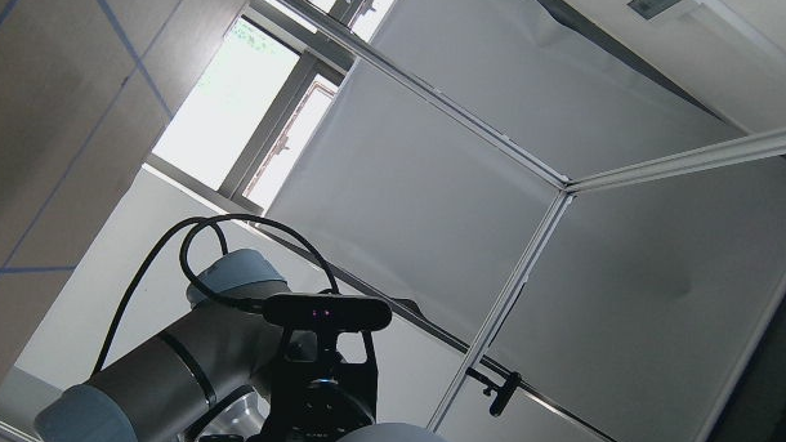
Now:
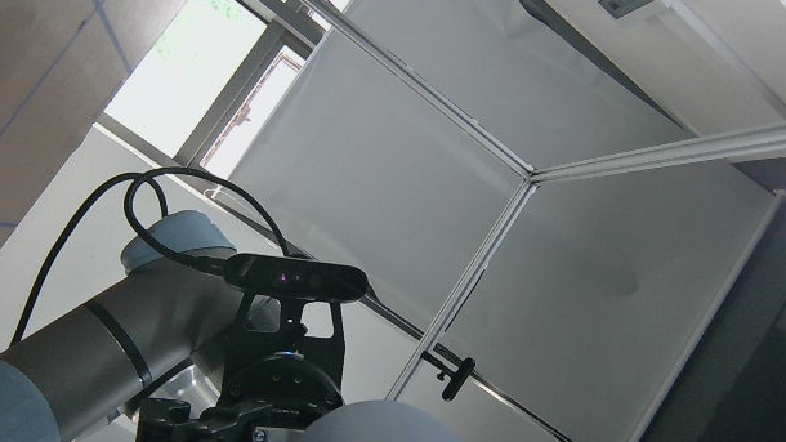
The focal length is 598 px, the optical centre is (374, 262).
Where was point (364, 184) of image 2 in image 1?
[402, 203]
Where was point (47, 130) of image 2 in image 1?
[98, 179]
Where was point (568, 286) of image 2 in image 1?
[617, 292]
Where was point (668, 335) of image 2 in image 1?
[726, 337]
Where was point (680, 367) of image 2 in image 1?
[742, 370]
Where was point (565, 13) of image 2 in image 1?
[594, 18]
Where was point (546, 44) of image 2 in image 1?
[578, 50]
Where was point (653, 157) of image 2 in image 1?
[687, 163]
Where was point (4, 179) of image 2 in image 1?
[62, 228]
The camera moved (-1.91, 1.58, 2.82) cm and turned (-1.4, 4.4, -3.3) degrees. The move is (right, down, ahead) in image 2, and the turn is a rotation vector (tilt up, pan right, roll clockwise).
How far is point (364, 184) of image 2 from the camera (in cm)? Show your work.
Same point in image 1: (402, 203)
Lens distortion: small
With the camera's turn undone = (402, 203) rotated by (1.4, -4.4, 3.3) degrees = (360, 189)
Shift in y = 189 − 184 = 5 px, too small to triangulate
Depth by eye ≈ 266.6 cm
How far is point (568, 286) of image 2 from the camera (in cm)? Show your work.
Same point in image 1: (617, 292)
Lens distortion: small
With the camera's turn undone = (617, 292) rotated by (1.4, -4.4, 3.3) degrees = (563, 289)
Shift in x = 563 − 568 = -5 px, too small to triangulate
Depth by eye ≈ 294.8 cm
